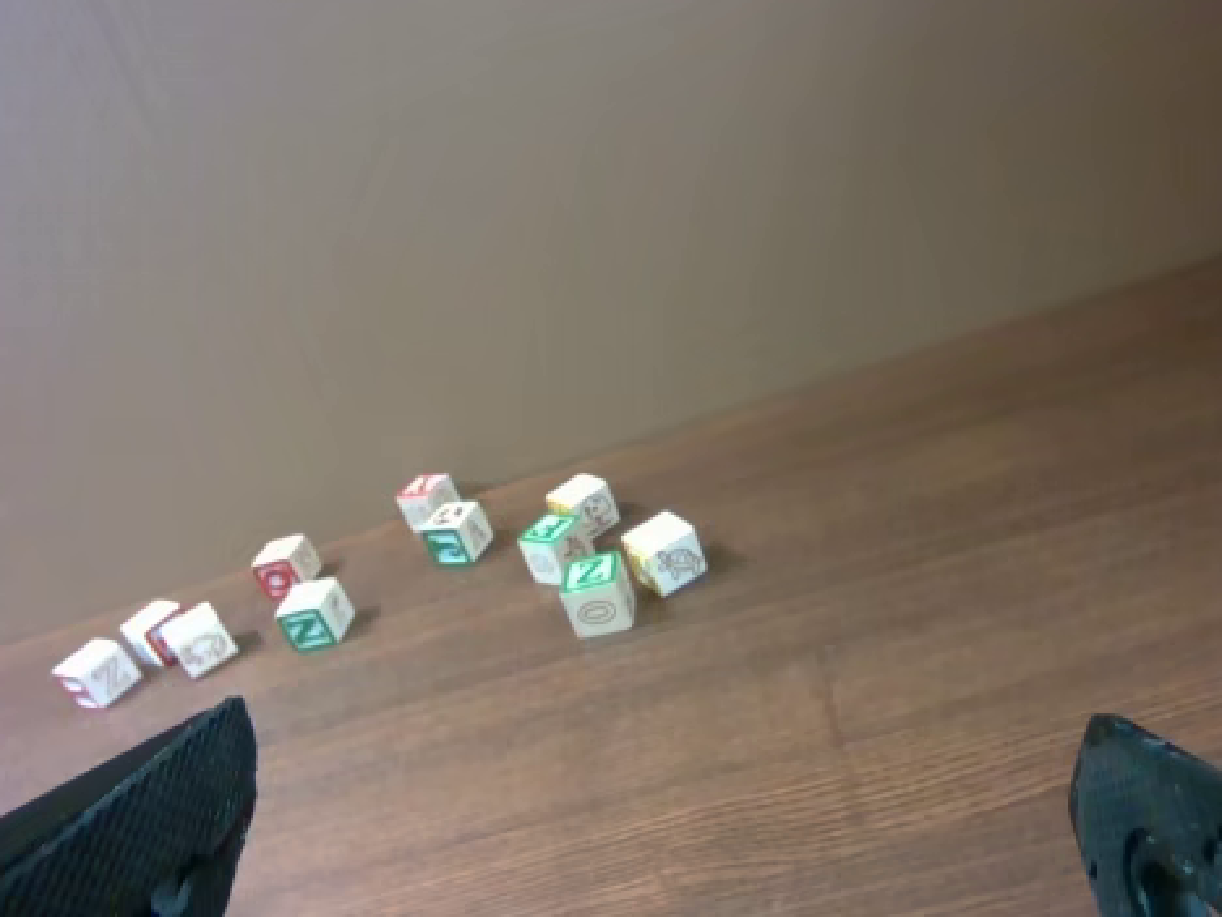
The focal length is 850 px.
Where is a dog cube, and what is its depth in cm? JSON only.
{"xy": [95, 672], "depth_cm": 51.7}
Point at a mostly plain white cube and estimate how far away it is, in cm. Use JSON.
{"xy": [194, 633], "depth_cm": 51.3}
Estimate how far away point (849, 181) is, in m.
0.575
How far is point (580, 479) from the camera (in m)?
0.536
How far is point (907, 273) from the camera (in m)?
0.605
